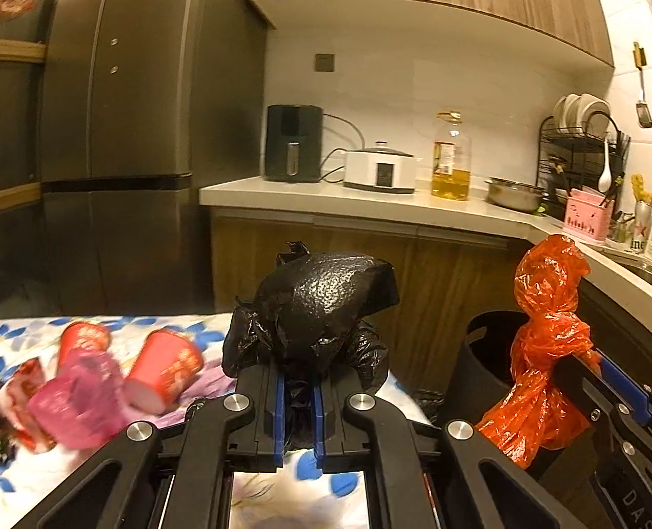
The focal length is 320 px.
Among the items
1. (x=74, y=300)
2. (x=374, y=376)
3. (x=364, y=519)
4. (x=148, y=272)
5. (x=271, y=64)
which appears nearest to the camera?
(x=374, y=376)

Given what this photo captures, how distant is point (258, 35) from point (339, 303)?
1409mm

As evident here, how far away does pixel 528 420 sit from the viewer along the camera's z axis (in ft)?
0.392

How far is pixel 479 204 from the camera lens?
1066mm

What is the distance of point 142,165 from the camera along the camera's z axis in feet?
2.439

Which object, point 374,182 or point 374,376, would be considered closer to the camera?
point 374,376

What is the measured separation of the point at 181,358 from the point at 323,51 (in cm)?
138.3

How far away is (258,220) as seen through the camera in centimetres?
89.9

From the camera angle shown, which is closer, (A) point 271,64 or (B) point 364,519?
(B) point 364,519

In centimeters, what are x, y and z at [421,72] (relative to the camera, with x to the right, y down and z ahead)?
(43.7, -84.1, 116.9)

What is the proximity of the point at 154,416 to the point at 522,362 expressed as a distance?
0.327 meters

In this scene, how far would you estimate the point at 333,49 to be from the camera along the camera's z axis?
1179mm

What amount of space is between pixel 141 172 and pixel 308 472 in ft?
2.758

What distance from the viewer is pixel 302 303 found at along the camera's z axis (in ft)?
0.287

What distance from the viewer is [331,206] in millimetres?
850

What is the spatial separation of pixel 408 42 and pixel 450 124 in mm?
473

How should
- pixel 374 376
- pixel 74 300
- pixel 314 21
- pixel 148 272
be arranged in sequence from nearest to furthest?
pixel 374 376
pixel 148 272
pixel 74 300
pixel 314 21

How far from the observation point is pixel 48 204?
32.97 inches

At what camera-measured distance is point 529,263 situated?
0.494 feet

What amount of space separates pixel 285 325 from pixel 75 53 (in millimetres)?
1231

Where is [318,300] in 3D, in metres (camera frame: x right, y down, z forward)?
(-0.002, 0.010, 0.088)

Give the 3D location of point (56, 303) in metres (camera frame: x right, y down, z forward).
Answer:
(-1.158, 0.171, 0.994)

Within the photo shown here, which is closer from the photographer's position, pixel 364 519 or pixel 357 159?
pixel 364 519
